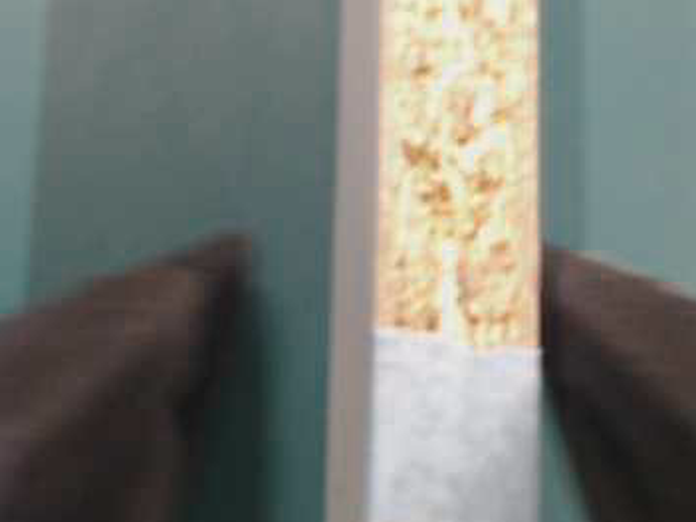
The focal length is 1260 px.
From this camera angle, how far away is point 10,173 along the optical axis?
178 millimetres

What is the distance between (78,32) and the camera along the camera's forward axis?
0.179 metres

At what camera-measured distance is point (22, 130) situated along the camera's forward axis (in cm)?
17.8

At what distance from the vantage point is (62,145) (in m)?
0.177

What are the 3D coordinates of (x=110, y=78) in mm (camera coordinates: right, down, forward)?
(-34, -26, 178)

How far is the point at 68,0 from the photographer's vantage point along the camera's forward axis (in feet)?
0.588

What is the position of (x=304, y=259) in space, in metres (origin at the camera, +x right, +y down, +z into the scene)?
(-0.006, 0.000, 0.176)

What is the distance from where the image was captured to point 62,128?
17.7 centimetres

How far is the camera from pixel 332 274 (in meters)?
0.175

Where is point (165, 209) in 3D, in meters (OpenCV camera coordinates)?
(-0.026, -0.007, 0.177)

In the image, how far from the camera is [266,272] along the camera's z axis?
17.6cm

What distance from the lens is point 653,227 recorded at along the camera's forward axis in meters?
0.181
